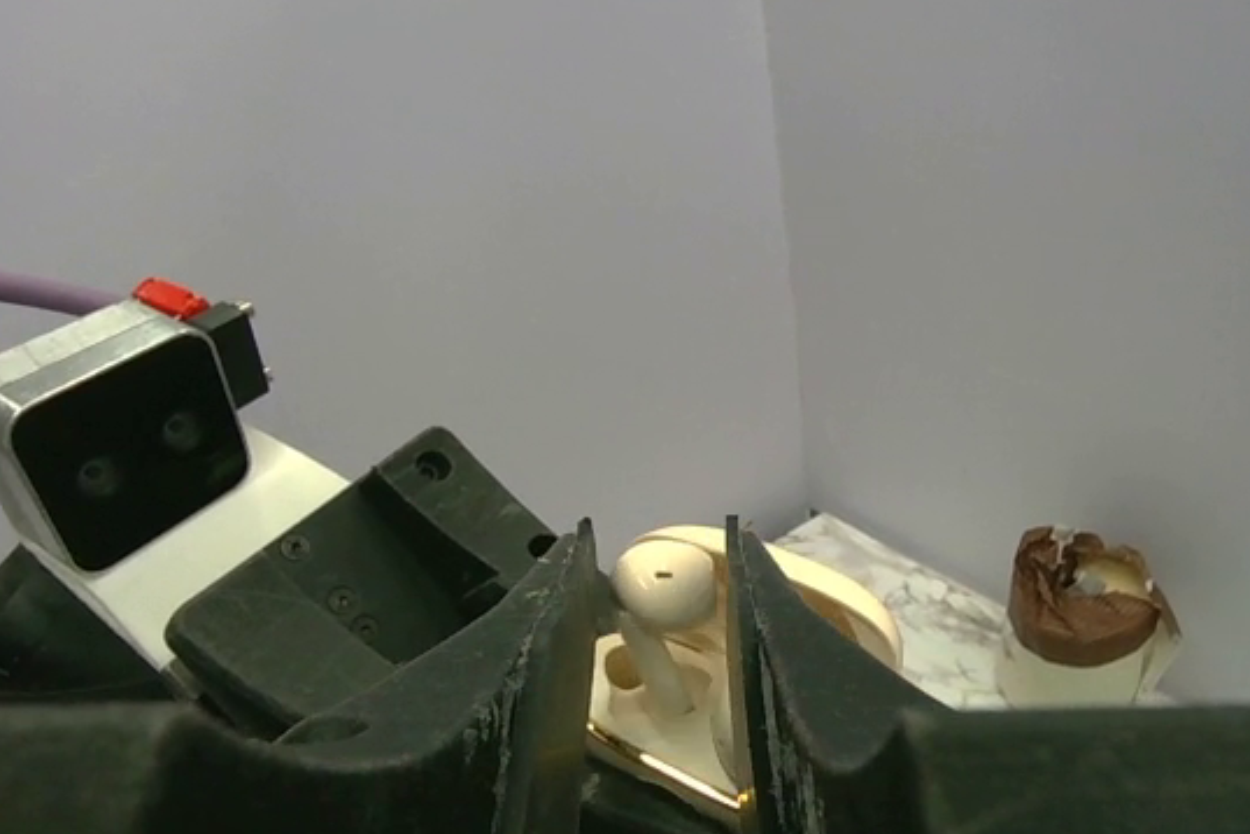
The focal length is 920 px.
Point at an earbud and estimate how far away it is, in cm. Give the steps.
Location: (662, 581)
Edge pixels: (663, 541), (663, 714)
Apparent span = 714 - 541 = 173 px
Physical span: about 2.9 cm
Distance from the camera = focal length * physical span / apparent span = 920 * 2.9 / 173 = 15.4 cm
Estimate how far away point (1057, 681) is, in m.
0.692
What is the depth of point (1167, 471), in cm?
68.4
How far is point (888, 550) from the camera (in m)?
0.964
